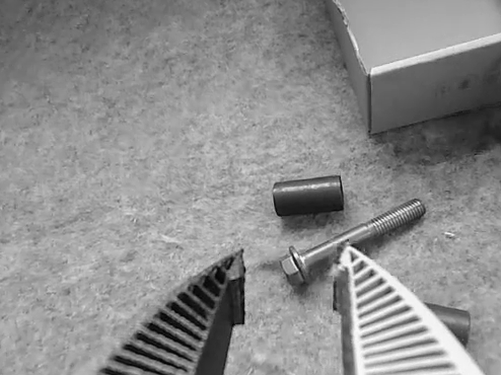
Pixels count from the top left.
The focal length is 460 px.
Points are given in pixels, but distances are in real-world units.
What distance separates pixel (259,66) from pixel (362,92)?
0.086 meters

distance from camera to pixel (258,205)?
0.247 meters

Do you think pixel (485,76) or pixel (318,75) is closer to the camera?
pixel (485,76)

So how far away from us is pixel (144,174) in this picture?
0.276 meters

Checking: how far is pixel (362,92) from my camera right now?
0.227 meters

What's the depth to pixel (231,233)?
0.244 meters

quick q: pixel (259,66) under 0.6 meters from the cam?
yes

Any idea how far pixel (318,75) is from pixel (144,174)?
0.120 meters

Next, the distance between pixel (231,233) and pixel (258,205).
0.021 meters

